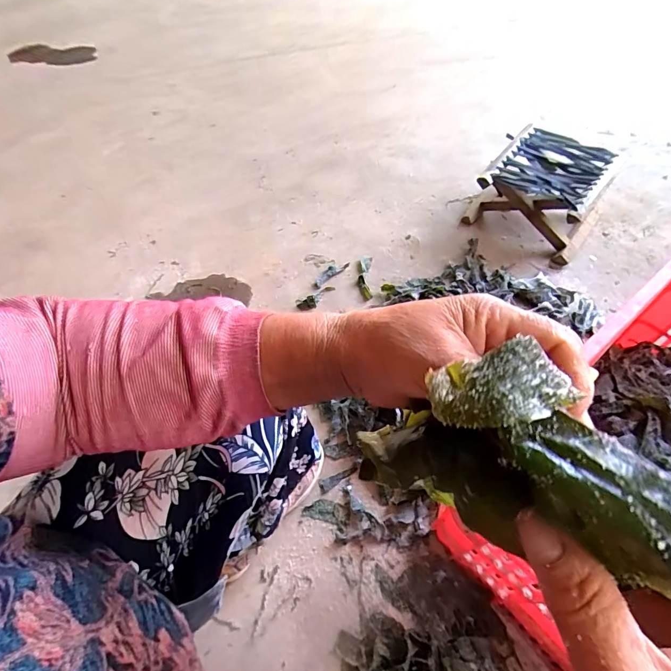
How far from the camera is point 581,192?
81.1 cm

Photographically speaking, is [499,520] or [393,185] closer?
[499,520]

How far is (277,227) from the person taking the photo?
98.5cm

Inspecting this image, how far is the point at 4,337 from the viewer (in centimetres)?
20.3

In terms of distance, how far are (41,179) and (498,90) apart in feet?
4.823

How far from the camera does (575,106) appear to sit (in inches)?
51.01

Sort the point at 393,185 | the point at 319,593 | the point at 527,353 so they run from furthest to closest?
1. the point at 393,185
2. the point at 319,593
3. the point at 527,353

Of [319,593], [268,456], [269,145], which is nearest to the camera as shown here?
[268,456]

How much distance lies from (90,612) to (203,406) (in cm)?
12.7

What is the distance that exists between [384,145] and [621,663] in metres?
1.235

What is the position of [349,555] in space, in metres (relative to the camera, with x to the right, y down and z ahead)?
(0.020, 0.324, 0.578)

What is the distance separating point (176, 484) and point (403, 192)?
941mm

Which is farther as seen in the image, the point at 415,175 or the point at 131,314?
the point at 415,175

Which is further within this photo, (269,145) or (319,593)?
(269,145)

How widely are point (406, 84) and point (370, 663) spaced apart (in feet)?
4.964

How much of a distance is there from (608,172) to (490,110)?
1.906ft

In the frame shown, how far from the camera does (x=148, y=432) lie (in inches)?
9.09

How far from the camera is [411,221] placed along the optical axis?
1.013 meters

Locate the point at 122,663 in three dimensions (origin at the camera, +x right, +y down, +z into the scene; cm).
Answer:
(-11.3, 17.4, 20.7)

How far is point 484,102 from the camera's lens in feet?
4.262

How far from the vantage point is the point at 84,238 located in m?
1.072

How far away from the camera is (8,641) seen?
6.79 inches

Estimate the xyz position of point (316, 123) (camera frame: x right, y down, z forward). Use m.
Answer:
(-0.060, -0.659, 1.237)
